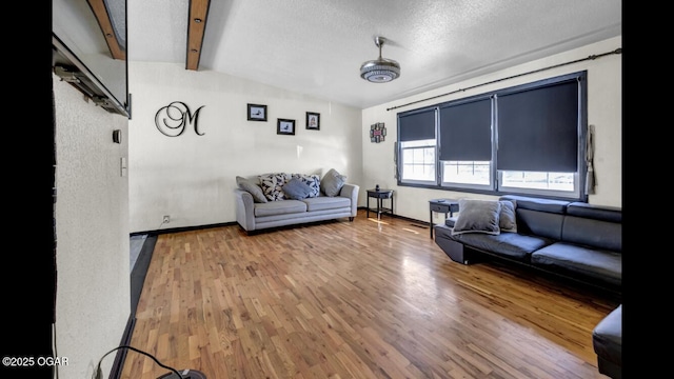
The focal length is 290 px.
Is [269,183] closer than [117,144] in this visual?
No

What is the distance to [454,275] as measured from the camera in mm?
2916

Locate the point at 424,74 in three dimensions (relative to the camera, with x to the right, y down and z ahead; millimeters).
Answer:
(1289, -1690, 4281)

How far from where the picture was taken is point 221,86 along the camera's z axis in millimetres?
5102

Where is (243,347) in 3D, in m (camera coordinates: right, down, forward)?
(-0.58, 0.99, 1.83)

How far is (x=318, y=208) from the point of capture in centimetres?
520

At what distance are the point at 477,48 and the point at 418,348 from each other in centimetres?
324

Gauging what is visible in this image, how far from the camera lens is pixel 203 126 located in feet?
16.3

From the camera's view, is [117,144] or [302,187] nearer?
[117,144]

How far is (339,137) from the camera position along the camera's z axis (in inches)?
253

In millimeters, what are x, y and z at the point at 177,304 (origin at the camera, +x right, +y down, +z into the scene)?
(-1301, 940, 2381)

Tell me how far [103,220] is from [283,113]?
463 centimetres

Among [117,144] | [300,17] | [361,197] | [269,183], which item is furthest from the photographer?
[361,197]

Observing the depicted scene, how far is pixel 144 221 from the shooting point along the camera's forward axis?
15.1ft

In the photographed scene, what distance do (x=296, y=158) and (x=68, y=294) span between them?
16.5 ft

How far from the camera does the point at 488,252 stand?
2963 mm

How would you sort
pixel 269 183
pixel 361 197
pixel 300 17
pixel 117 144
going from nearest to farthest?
pixel 117 144
pixel 300 17
pixel 269 183
pixel 361 197

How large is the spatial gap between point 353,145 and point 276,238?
10.1 ft

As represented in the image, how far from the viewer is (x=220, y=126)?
511 centimetres

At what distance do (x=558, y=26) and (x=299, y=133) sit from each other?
4.27 metres

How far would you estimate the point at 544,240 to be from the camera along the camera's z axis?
9.52 ft

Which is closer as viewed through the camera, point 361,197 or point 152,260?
point 152,260

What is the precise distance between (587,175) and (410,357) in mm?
2866
